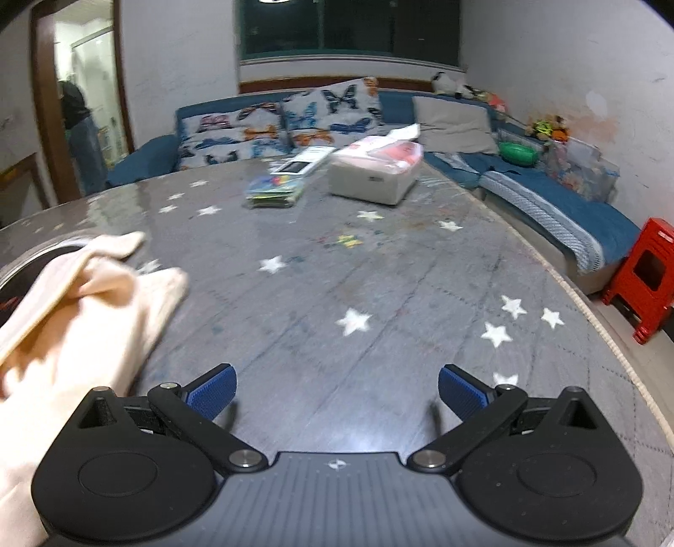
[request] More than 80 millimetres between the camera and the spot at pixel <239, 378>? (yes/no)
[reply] yes
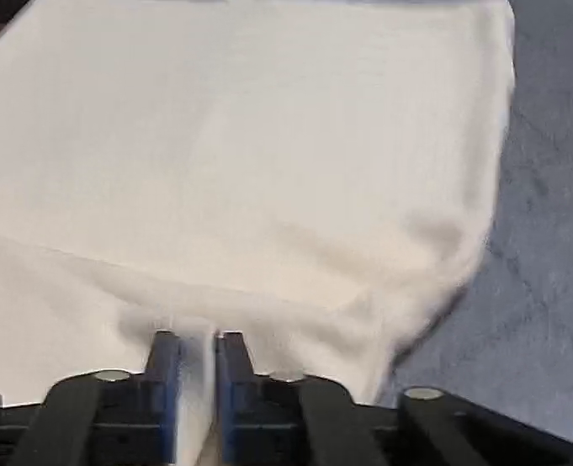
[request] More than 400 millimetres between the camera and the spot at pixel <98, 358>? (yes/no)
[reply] no
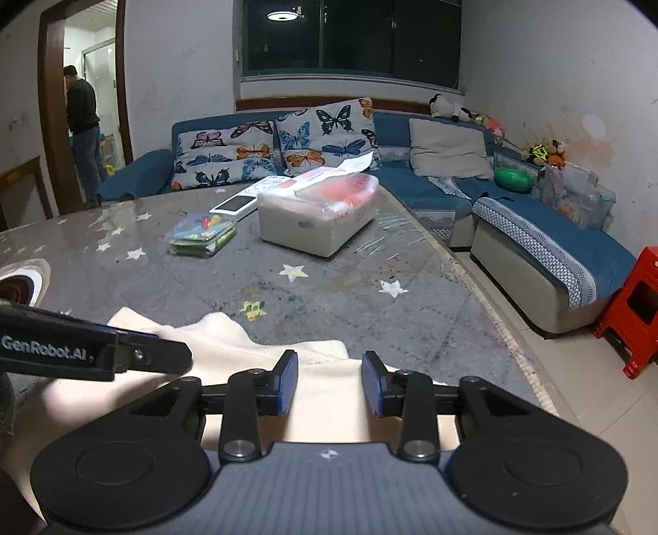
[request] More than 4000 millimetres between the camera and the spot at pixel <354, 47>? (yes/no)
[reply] no
